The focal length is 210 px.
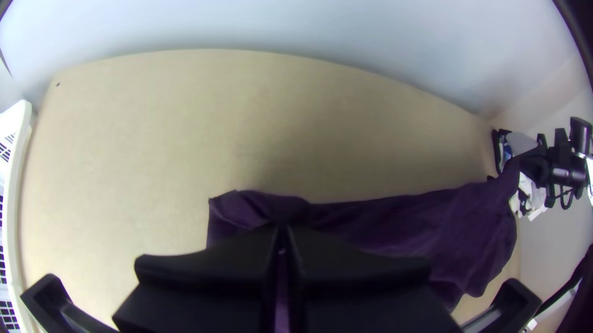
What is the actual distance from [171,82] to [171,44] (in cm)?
19.0

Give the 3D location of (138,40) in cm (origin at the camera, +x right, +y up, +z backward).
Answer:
(-25.3, 23.1, -26.0)

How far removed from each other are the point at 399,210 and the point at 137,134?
27.4 centimetres

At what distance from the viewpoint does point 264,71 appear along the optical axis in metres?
0.22

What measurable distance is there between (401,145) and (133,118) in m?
0.31

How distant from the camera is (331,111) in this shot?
0.23m

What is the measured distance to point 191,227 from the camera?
0.498ft

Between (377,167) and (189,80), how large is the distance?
0.22m

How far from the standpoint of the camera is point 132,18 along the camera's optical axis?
0.21 metres

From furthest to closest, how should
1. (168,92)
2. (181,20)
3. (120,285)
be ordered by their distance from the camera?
(181,20)
(168,92)
(120,285)

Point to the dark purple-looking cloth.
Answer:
[395, 222]

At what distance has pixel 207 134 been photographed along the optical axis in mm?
180

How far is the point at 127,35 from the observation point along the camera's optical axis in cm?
24.1

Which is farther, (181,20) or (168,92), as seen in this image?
(181,20)

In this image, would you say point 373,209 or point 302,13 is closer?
point 373,209

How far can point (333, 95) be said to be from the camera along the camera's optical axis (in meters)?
0.24

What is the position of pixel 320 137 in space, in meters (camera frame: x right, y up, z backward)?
(0.039, 0.034, -0.211)

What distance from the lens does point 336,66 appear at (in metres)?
0.26
